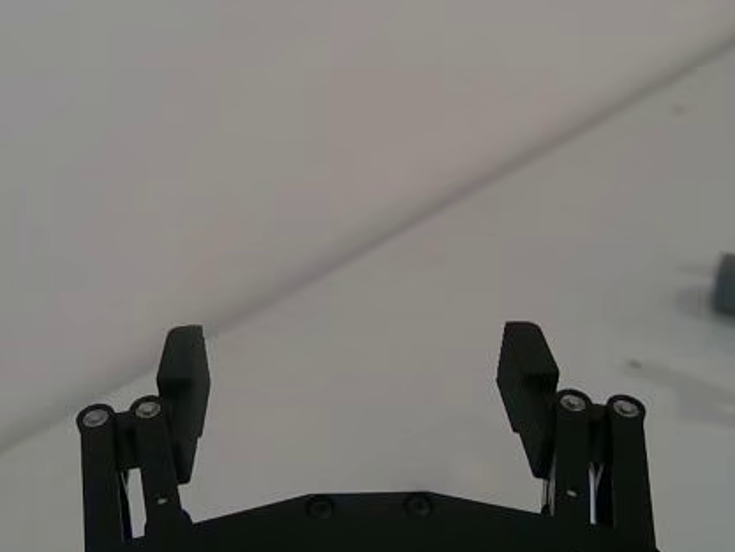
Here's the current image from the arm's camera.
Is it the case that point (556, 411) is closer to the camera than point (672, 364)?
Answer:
yep
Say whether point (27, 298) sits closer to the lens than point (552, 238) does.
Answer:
yep
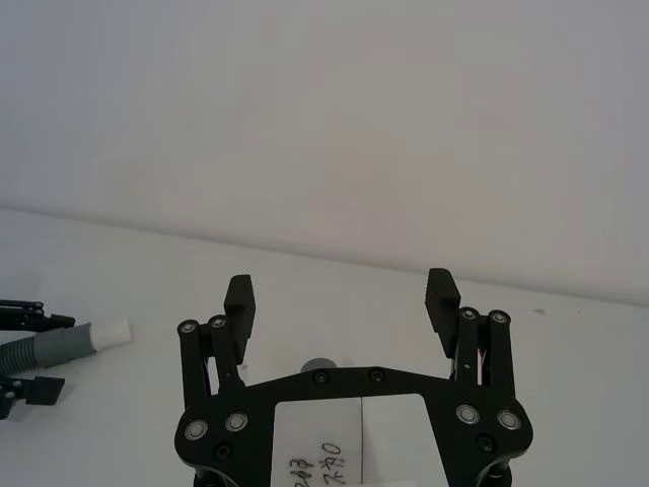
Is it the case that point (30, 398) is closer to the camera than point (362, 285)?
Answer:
yep
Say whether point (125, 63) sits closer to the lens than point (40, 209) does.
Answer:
yep
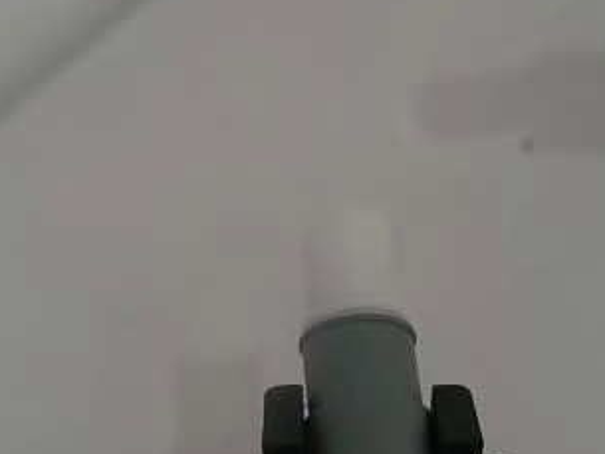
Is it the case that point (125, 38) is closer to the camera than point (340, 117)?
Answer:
nope
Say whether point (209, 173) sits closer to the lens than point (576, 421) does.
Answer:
nope
